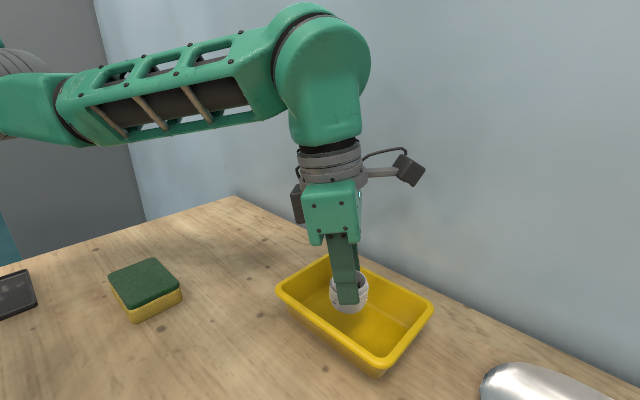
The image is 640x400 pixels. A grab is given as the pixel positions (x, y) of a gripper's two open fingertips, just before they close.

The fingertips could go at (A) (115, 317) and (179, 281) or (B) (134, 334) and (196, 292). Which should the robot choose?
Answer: A

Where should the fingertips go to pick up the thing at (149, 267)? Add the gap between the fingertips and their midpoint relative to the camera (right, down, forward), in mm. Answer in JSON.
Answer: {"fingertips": [[115, 314], [183, 287]], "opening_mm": 85, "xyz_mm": [-231, 137, 408]}

